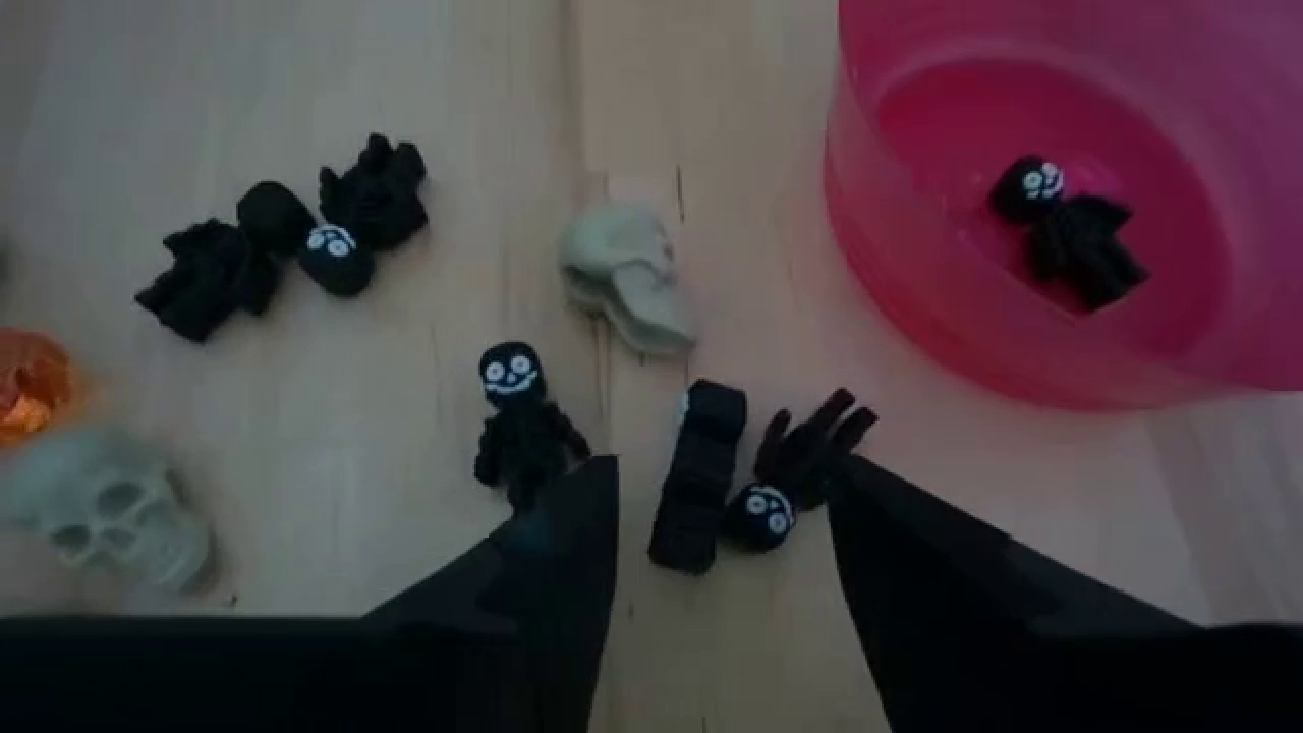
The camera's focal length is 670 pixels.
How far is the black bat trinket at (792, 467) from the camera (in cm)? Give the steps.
Physical span ≈ 3.8 cm
Opposite edges: (742, 549), (843, 388)
Apparent span = √((843 - 742)² + (549 - 388)²) = 190 px
Depth = focal length × physical span / apparent span = 670 × 3.8 / 190 = 13.4 cm
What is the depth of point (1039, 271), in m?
0.142
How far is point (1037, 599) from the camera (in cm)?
6.2
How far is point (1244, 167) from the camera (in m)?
0.149
